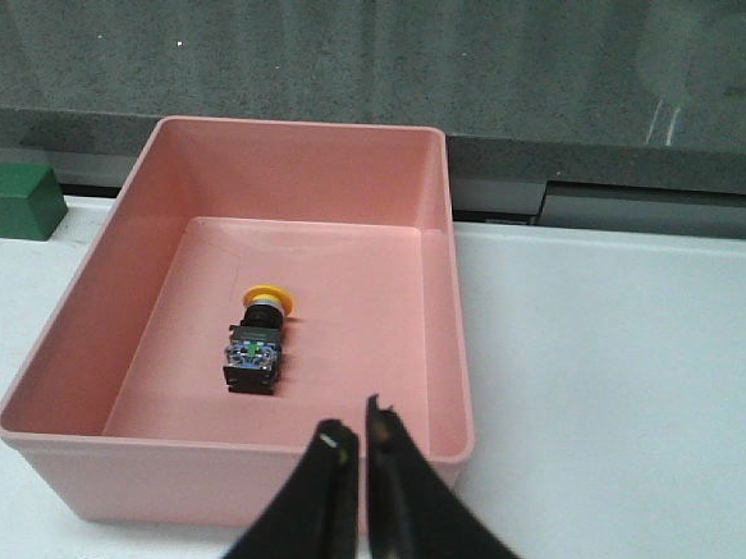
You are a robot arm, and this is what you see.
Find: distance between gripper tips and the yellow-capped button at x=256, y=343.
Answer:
About 32.9 centimetres.
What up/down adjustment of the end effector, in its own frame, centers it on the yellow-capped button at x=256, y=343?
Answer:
11.7 centimetres down.
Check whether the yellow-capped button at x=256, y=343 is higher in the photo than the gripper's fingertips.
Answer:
Yes.
